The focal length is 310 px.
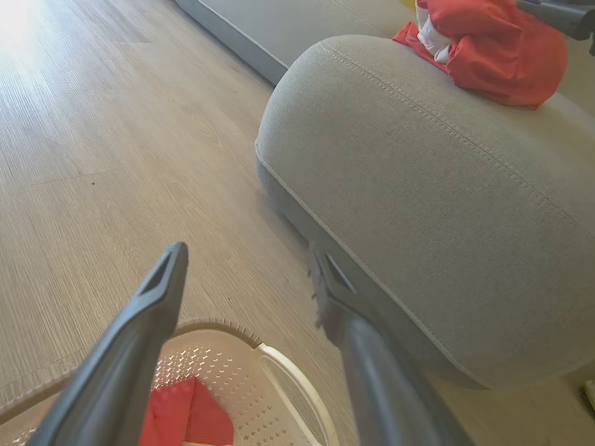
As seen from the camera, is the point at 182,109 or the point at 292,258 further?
the point at 182,109

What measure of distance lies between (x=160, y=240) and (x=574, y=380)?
0.93m

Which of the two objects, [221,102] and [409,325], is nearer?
[409,325]

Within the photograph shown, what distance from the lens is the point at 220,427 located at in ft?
1.13

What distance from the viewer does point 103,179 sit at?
532mm

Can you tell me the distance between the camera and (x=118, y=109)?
2.245ft

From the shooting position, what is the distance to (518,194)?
355 millimetres

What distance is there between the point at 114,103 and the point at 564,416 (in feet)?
3.89

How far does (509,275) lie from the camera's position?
37.0 centimetres

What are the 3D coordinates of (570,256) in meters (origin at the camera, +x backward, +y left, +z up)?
(-0.341, -0.280, -0.035)

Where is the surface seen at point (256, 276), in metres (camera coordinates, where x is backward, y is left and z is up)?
(-0.540, 0.075, -0.096)

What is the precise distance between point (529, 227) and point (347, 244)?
22.5cm

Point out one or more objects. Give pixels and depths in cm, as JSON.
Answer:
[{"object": "grey seat", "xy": [450, 186], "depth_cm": 38.6}, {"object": "wooden floor", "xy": [18, 154], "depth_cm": 48.6}]

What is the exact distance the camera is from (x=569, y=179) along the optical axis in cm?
35.1

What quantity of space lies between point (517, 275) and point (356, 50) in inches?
14.04

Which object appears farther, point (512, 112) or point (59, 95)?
point (59, 95)

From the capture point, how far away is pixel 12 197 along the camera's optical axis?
43.2 centimetres

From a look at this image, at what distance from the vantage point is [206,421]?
33.7cm
